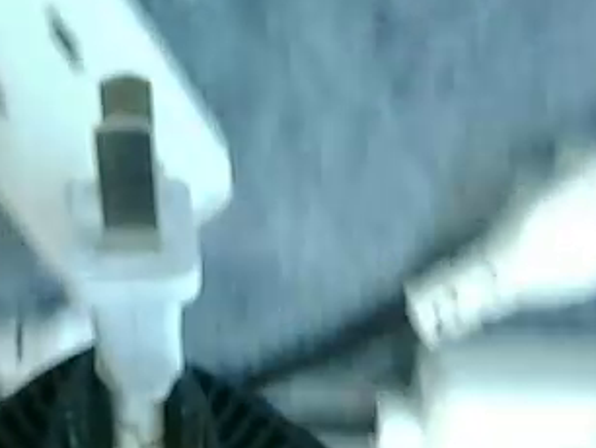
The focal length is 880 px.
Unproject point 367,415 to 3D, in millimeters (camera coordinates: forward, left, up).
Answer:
(163, -12, -35)

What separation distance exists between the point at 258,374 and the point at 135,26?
0.228 ft

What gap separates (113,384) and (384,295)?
0.187 ft

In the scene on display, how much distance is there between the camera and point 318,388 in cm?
16.0

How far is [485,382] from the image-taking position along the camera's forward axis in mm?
155

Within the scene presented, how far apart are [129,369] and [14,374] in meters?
0.037

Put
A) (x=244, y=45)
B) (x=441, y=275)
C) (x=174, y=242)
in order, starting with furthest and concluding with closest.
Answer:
(x=441, y=275)
(x=244, y=45)
(x=174, y=242)

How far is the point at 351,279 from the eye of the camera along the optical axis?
0.154 m

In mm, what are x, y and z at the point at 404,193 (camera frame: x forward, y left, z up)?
(150, -18, 5)

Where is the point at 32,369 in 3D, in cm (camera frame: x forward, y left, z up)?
(14.1, 4.4, -2.4)

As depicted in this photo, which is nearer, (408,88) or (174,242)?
(174,242)

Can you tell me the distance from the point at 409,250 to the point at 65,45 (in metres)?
0.071

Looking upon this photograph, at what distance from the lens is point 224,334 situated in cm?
15.2

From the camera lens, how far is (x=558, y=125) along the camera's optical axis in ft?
0.499

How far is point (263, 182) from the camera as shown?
0.144 metres

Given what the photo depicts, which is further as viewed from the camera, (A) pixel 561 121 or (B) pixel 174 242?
(A) pixel 561 121

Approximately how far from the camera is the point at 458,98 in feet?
0.480

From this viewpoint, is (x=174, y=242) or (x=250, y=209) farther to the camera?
(x=250, y=209)

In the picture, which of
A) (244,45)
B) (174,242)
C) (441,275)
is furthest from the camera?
(441,275)

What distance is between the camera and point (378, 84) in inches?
5.60

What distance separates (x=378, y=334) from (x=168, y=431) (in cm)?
5.0

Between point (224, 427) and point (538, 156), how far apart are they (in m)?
0.076

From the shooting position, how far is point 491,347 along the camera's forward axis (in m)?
0.164
